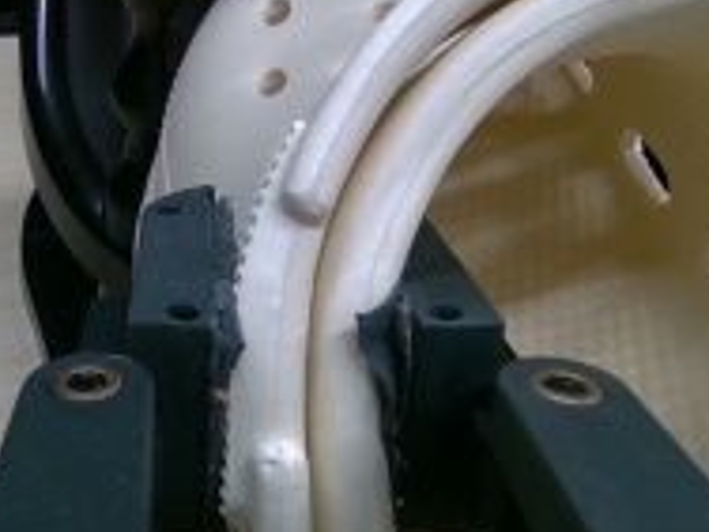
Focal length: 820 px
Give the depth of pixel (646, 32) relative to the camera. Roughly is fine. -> 4 in
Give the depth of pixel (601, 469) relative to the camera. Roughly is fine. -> 3 in
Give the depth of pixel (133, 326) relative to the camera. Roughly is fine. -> 3 in
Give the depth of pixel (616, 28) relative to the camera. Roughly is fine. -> 4 in
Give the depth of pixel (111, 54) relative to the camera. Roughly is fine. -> 9 in
